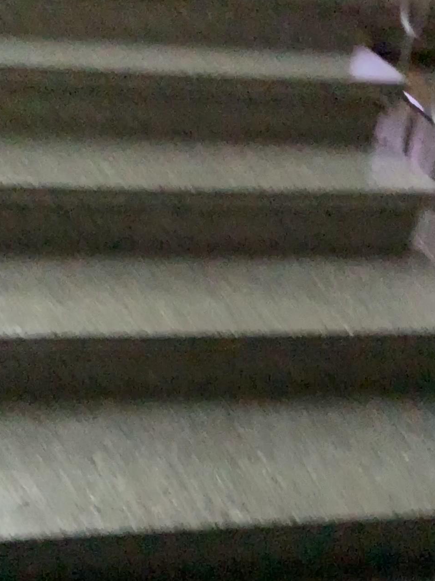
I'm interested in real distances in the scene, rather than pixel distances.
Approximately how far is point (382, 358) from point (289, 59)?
0.83 metres

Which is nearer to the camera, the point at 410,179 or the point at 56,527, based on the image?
the point at 56,527

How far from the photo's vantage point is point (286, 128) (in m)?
1.70

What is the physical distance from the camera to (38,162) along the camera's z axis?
1504mm

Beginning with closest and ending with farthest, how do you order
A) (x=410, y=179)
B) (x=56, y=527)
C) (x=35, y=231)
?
1. (x=56, y=527)
2. (x=35, y=231)
3. (x=410, y=179)

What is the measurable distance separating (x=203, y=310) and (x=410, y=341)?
0.41 metres

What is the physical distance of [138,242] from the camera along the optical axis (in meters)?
1.52

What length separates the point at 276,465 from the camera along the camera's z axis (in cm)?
122

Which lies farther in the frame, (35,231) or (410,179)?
(410,179)

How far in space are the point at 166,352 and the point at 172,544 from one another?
0.35m

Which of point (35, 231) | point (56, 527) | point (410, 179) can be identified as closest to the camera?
point (56, 527)

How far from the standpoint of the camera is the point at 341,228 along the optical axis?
1.60 metres

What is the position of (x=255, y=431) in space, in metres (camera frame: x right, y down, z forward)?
(0.07, 0.25, 1.30)

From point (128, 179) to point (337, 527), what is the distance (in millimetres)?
795

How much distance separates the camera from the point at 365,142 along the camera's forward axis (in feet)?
5.80

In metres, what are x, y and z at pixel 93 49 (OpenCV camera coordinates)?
(-0.30, -0.57, 1.74)

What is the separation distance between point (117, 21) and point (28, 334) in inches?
37.7

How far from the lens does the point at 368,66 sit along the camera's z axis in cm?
185

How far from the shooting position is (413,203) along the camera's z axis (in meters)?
1.59

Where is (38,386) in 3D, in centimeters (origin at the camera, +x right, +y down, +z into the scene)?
(-33, 18, 132)

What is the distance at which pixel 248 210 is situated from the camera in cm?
154

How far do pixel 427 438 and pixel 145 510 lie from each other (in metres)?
0.53
